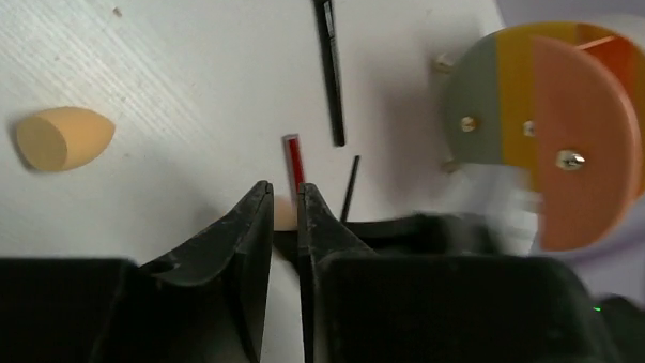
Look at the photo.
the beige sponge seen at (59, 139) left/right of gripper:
Left
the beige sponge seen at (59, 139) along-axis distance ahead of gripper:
8cm
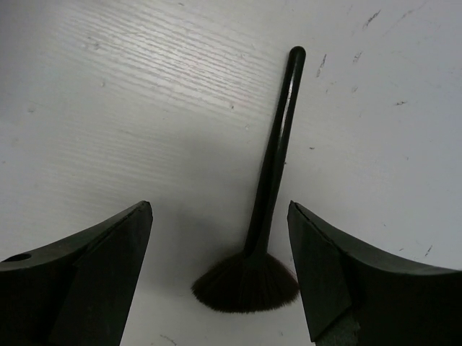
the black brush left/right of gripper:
Right
